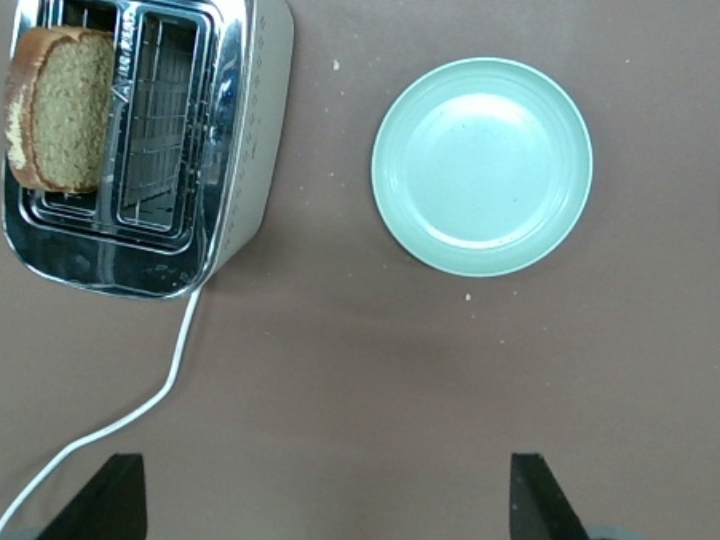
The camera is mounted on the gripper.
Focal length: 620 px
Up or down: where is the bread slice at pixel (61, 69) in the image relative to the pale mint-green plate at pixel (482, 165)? up
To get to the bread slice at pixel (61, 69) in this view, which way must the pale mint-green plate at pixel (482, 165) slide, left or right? left
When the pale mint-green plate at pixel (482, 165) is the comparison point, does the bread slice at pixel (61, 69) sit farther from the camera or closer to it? closer
